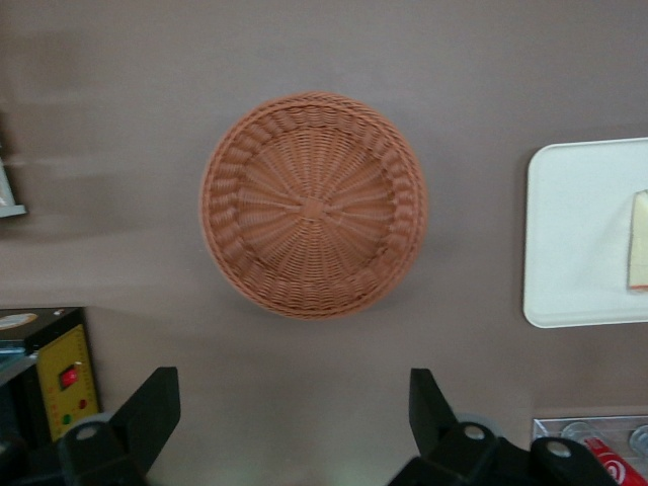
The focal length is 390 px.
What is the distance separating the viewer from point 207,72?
52.6 cm

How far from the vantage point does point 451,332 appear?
596 mm

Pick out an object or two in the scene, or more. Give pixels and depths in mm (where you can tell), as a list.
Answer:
- basket (315, 203): 546 mm
- sandwich (639, 242)

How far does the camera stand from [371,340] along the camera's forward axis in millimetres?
602

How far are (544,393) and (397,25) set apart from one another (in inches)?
23.00

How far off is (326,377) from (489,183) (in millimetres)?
378

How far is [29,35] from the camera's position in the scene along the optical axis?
0.523 meters

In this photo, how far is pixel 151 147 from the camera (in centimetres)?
54.9

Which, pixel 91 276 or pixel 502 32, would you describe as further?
pixel 91 276

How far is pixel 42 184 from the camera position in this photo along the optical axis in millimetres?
564

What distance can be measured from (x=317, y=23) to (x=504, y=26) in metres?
0.243

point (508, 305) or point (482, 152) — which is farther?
point (508, 305)

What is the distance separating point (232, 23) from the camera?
1.684ft

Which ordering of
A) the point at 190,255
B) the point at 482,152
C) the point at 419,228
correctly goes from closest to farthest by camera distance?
the point at 419,228 < the point at 482,152 < the point at 190,255

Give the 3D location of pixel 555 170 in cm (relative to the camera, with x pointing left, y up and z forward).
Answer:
(-31.6, 10.7, 53.9)

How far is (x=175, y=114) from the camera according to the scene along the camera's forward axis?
53.9 cm

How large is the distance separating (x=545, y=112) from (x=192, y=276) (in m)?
0.547

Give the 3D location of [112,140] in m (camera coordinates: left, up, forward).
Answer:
(0.300, 0.152, 0.548)
